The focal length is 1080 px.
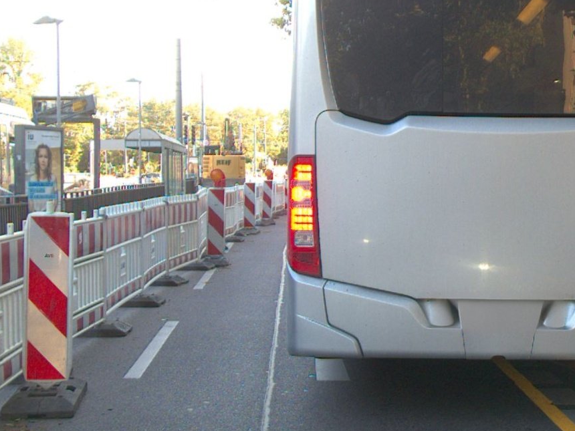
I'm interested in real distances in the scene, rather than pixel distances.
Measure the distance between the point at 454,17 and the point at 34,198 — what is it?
57.6ft

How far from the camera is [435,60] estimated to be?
6202 millimetres

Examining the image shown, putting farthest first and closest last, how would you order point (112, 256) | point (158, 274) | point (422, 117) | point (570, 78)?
point (158, 274) > point (112, 256) > point (422, 117) > point (570, 78)

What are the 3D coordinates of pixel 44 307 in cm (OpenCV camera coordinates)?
(-154, 55, 713)

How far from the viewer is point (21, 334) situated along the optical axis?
7.41 metres

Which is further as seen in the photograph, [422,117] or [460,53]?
[422,117]

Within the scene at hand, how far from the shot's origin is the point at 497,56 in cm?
614

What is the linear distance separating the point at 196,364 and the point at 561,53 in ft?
12.9

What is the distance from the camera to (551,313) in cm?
615

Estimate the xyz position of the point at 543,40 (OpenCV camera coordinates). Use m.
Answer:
(1.49, -0.97, 6.12)

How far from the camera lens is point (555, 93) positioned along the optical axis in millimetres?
6131

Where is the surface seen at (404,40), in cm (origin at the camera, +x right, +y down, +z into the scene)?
(68, -97, 623)

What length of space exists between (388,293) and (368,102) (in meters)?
1.07

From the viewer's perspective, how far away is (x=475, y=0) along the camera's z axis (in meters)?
6.17

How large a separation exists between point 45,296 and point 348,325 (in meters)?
2.07

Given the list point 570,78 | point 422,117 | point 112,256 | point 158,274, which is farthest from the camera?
point 158,274

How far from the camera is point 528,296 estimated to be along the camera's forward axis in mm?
6174

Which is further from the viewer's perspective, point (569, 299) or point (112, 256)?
point (112, 256)

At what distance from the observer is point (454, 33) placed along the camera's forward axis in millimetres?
6170

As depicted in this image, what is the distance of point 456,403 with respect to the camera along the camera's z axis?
638 cm

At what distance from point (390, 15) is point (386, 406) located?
2.15 metres

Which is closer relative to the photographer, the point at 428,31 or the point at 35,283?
the point at 428,31

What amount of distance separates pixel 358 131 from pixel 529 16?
1.19 metres
